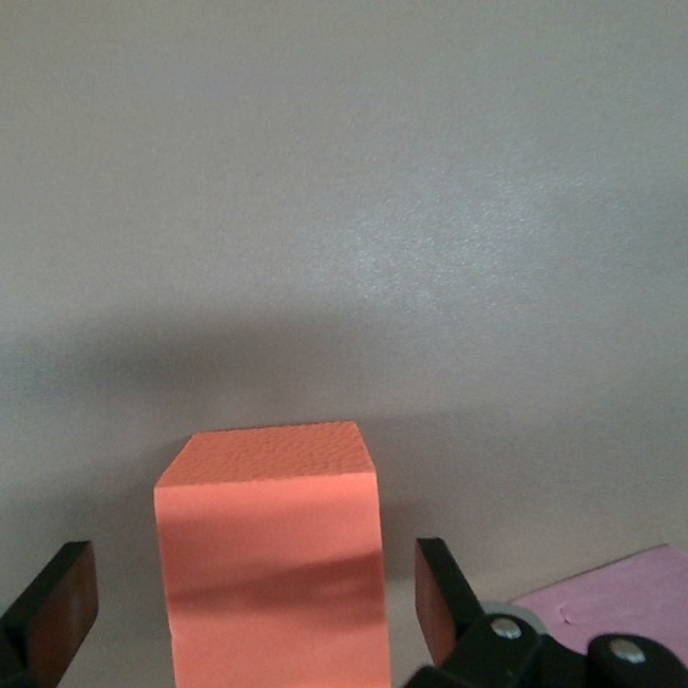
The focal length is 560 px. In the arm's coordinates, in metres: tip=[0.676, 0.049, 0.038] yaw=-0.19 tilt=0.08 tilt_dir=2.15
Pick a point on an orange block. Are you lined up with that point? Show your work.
Orange block: pixel (268, 552)
Spot straight below the gripper: (256, 548)
Gap right in the picture ≈ 0.005 m
Gap up in the picture ≈ 0.006 m
Picture right, in the arm's axes = (cos(yaw), sin(yaw)) = (cos(-0.19), sin(-0.19)) = (0.982, -0.189)
Picture up, in the arm's axes = (-sin(yaw), cos(yaw)) = (0.189, 0.982)
Move = gap right * picture right + gap up * picture up = 0.005 * (0.982, -0.189) + 0.006 * (0.189, 0.982) = (0.006, 0.005) m
New position = tip + move = (0.676, 0.049) + (0.006, 0.005) = (0.682, 0.054) m
Distance to move = sqrt(0.006^2 + 0.005^2) = 0.008 m
Lined up (within 0.02 m)? 0.008 < 0.02, so yes
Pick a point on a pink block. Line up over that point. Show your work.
Pink block: pixel (634, 609)
Spot straight below the gripper: (256, 548)
Gap right in the picture ≈ 0.119 m
Gap up in the picture ≈ -0.028 m
Picture right, in the arm's axes = (cos(yaw), sin(yaw)) = (cos(-0.19), sin(-0.19)) = (0.982, -0.189)
Picture up, in the arm's axes = (-sin(yaw), cos(yaw)) = (0.189, 0.982)
Move = gap right * picture right + gap up * picture up = 0.119 * (0.982, -0.189) + (-0.028) * (0.189, 0.982) = (0.112, -0.050) m
New position = tip + move = (0.676, 0.049) + (0.112, -0.050) = (0.788, -0.001) m
Distance to move = sqrt(0.112^2 + (-0.050)^2) = 0.123 m
Lined up before moving (within 0.02 m)? 0.123 >= 0.02, so no
